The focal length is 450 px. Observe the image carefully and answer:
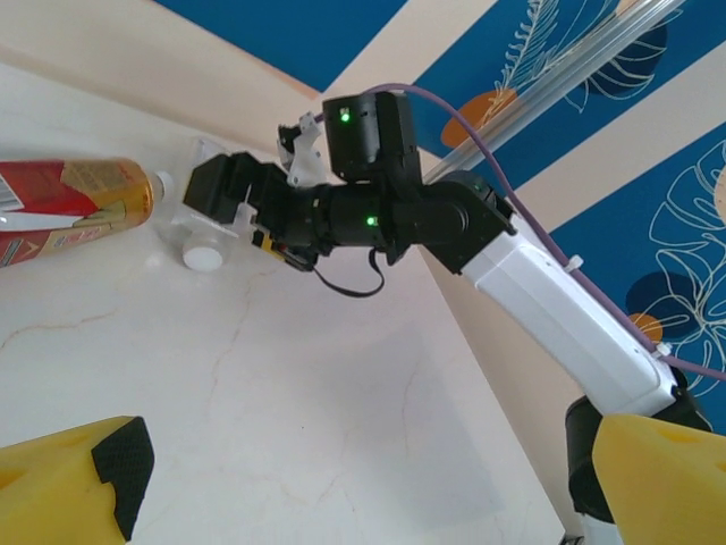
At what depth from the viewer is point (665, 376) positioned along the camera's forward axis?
340 millimetres

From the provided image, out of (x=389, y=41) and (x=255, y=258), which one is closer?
(x=255, y=258)

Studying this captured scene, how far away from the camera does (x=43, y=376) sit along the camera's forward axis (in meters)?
0.311

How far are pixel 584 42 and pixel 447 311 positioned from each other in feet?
1.774

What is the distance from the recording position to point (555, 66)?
2.678 ft

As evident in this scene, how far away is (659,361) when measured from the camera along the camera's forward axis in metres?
0.353

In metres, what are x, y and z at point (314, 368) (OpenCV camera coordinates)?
(-0.056, 0.111, 0.513)

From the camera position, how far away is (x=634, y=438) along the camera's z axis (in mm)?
80

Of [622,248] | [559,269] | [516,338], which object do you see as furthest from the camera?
[516,338]

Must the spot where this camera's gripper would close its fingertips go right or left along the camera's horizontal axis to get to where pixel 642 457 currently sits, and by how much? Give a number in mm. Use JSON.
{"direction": "right", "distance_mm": 48}

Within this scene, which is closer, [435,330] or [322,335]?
[322,335]

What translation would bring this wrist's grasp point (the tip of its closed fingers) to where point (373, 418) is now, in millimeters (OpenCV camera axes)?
(11, 142, 445)

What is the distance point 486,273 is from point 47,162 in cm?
34.1

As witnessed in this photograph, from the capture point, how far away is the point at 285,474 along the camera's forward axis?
1.341 ft

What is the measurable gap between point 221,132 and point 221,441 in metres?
0.431

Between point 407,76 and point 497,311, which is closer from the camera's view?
point 407,76

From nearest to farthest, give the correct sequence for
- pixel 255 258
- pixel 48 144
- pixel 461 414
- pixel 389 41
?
pixel 48 144 < pixel 255 258 < pixel 389 41 < pixel 461 414

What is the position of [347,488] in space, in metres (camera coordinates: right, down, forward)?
(-0.016, 0.220, 0.450)

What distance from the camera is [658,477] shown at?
74 mm

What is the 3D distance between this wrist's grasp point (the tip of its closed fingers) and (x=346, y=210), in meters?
0.291

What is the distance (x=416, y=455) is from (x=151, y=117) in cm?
53.1

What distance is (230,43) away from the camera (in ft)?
1.716

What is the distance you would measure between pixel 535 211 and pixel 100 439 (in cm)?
88.1

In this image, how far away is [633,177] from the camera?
764 millimetres

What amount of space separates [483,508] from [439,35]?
66.2 centimetres

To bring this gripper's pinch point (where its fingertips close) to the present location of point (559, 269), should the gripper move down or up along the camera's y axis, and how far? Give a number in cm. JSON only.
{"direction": "up", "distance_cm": 3.7}

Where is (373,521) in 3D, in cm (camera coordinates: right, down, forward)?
(1.0, 25.4, 45.1)
